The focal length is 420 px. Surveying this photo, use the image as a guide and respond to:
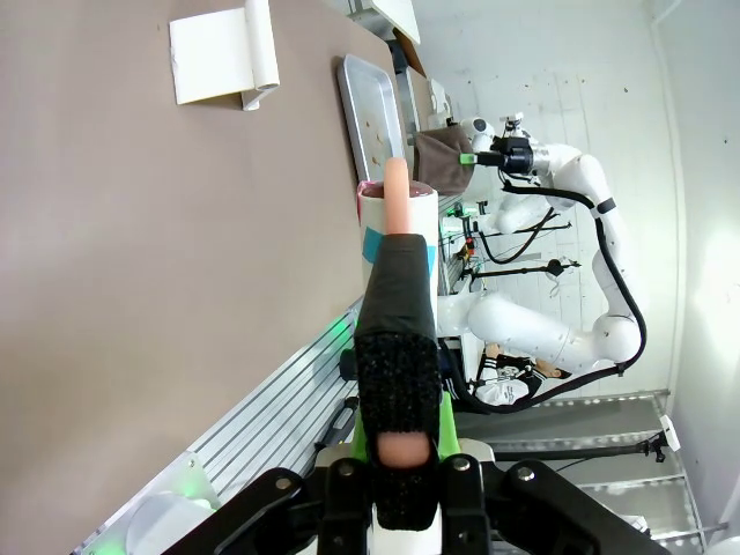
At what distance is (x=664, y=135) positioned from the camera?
288.4 cm

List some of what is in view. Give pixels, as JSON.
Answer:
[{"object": "white cylinder", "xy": [423, 211]}]

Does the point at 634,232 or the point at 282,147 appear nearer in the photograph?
the point at 282,147

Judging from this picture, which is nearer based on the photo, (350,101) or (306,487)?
(306,487)

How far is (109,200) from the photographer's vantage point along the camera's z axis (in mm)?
303

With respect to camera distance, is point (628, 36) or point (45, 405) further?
point (628, 36)

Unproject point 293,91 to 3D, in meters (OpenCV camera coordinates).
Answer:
(-0.132, -0.322, 0.583)

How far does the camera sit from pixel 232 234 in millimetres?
459

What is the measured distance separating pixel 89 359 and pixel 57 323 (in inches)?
1.63

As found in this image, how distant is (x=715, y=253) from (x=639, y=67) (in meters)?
1.744

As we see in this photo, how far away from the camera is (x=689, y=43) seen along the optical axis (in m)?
2.163

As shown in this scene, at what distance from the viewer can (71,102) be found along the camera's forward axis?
25.3 centimetres

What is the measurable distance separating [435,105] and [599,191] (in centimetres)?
165.1

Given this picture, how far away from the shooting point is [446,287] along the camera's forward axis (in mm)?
2178

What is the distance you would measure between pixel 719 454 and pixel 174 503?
3450mm

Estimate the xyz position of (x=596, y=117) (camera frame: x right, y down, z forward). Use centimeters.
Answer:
(189.8, -160.0, 307.8)

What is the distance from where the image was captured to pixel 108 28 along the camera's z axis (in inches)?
10.73

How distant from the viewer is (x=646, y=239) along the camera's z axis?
3.217 m
